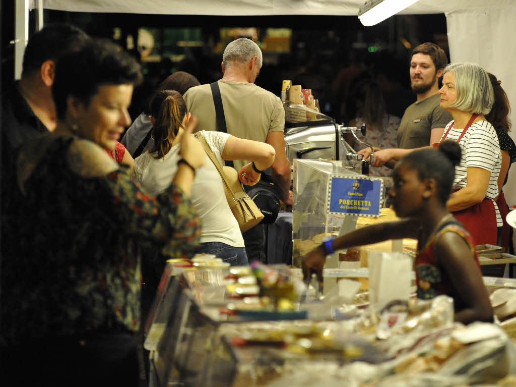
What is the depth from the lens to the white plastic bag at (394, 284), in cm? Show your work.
Edges: (379, 251), (379, 309)
True size across the view ≈ 19.0 cm
Apparent size = 309 - 251 = 58 px
Focal length ≈ 1210 px
Depth = focal length × true size / apparent size = 1210 × 19.0 / 58 = 396.4 cm
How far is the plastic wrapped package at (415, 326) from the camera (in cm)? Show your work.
Edges: (376, 337), (453, 305)
True size across the view ≈ 24.7 cm
Apparent size = √((453 - 376)² + (337 - 305)²) = 83 px
Depth = focal length × true size / apparent size = 1210 × 24.7 / 83 = 360.1 cm
